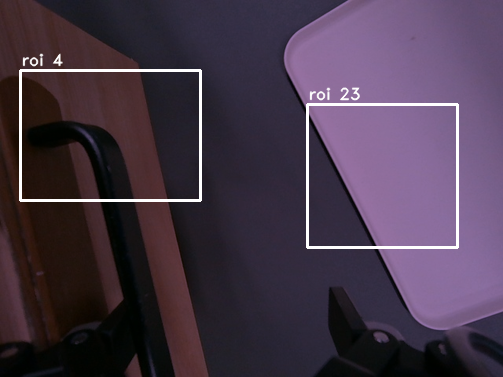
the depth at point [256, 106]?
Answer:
37.1 cm
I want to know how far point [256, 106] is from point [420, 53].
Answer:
19.3 cm
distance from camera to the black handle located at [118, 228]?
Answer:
10.9 cm
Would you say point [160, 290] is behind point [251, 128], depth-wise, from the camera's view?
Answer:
no
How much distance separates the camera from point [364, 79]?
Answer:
34.6 cm
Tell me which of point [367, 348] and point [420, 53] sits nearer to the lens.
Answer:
point [367, 348]
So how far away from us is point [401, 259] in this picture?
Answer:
35.6 cm
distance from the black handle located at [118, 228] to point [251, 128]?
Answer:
28.3 cm
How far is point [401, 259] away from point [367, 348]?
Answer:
30.4 cm
